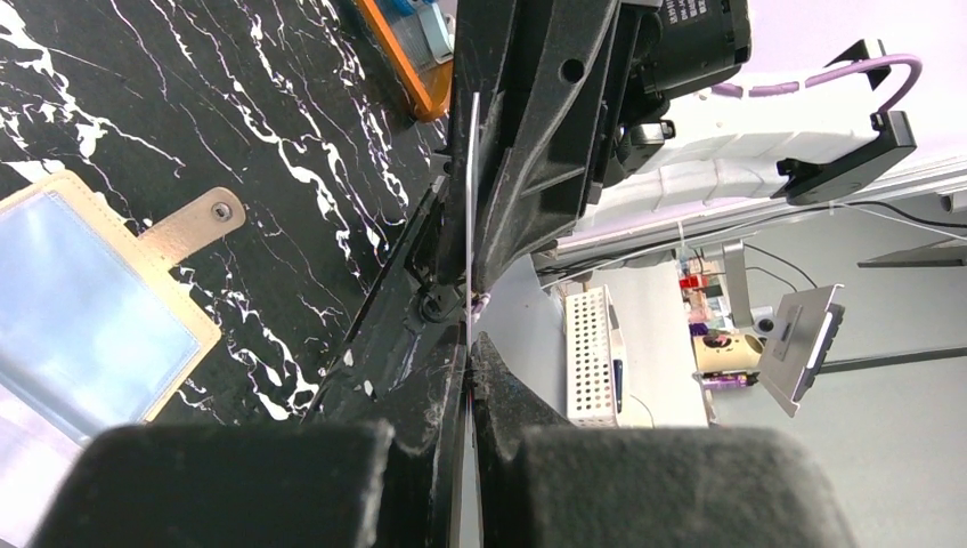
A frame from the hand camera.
Operator: What is the current distance between the fingertips and the beige card holder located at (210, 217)? Reply in plain English.
Robot: The beige card holder is 0.174 m away.
